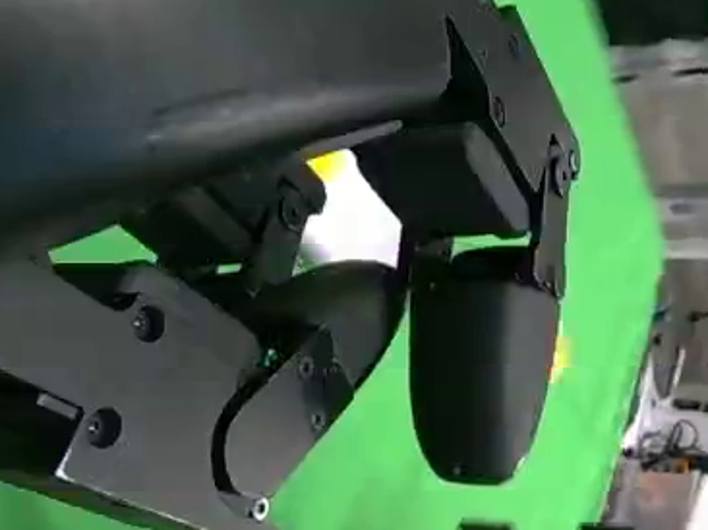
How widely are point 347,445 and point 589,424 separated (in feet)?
1.19

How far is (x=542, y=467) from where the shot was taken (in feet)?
2.01

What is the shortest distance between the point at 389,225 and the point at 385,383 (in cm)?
9.2

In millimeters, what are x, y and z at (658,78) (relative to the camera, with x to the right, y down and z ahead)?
(453, -281, 1099)

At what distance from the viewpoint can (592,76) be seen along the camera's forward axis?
0.70m

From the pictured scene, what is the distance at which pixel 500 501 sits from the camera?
552mm

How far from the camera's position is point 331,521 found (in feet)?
1.32

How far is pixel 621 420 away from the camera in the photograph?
2.504 feet

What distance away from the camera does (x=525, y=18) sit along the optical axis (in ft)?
1.92

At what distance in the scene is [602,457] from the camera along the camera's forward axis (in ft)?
2.37

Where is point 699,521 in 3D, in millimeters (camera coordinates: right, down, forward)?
(985, 739, 2034)

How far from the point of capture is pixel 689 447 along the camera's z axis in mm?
2590

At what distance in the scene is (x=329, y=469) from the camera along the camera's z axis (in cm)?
40.3

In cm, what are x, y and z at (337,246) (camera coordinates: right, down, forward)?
(-0.8, -0.9, 40.8)
